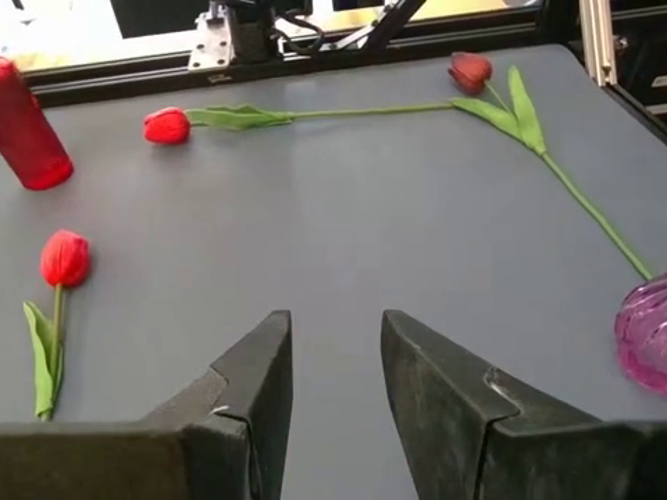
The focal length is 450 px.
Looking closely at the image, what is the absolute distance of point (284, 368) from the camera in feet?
0.277

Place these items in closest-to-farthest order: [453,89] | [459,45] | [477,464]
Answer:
[477,464] → [453,89] → [459,45]

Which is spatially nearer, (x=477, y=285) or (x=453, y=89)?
(x=477, y=285)

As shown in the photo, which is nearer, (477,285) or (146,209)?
(477,285)

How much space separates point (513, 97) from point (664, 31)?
285mm

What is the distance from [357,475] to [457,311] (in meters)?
0.126

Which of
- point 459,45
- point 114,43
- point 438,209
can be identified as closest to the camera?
point 438,209

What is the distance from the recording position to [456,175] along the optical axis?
0.405 meters

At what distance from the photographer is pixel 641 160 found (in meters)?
0.410

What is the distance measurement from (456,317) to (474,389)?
0.245 m

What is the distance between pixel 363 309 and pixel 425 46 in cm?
38.9

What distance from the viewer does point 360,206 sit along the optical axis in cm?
38.3

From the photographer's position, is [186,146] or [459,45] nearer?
[186,146]

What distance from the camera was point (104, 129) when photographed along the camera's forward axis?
1.596 ft

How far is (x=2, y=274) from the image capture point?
34.2 centimetres

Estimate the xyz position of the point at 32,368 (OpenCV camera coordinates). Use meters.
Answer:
(-0.203, 0.080, 0.284)

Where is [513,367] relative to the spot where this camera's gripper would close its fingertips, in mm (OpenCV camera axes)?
(107, 51, 169)

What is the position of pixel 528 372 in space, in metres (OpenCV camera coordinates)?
(0.115, 0.073, 0.276)

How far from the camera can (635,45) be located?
57.9 centimetres

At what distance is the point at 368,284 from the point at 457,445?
25.8cm

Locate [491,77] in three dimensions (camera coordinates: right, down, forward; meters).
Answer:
(0.176, -0.195, 0.522)

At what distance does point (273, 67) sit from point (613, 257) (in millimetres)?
410

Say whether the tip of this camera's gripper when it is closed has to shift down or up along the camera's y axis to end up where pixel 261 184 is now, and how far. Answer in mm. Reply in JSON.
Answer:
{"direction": "up", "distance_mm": 80}

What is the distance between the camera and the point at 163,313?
0.313 metres

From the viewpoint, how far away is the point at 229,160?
436mm

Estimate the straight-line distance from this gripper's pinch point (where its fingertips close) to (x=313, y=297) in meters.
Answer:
0.209

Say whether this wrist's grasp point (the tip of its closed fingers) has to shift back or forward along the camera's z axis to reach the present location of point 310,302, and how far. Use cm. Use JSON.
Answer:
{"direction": "forward", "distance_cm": 20.7}
